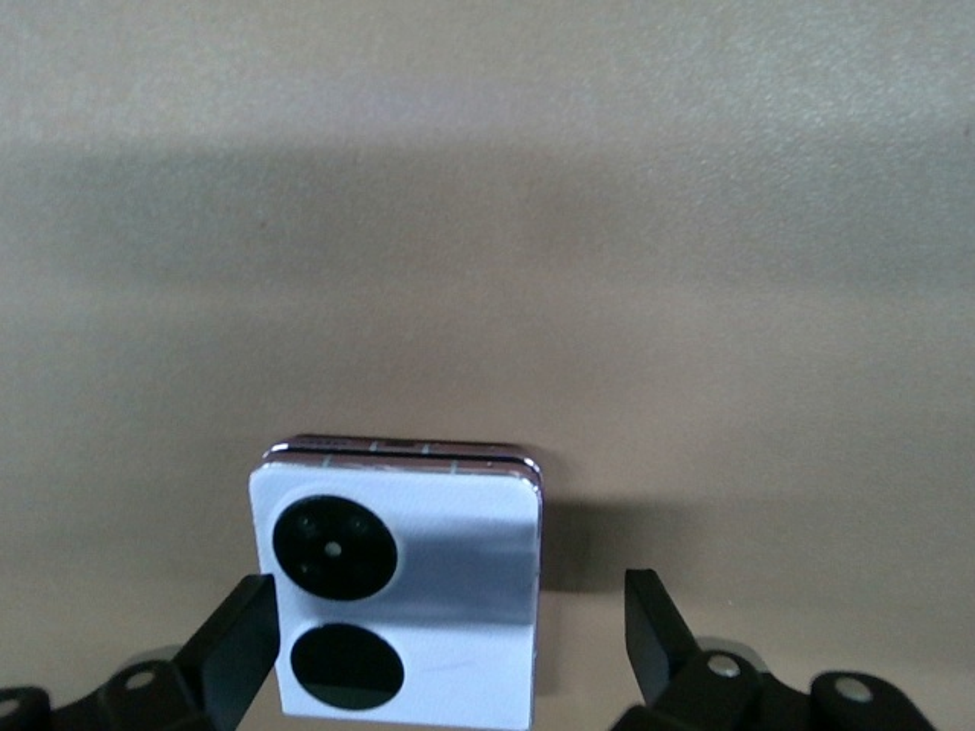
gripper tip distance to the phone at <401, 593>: 2.0 centimeters
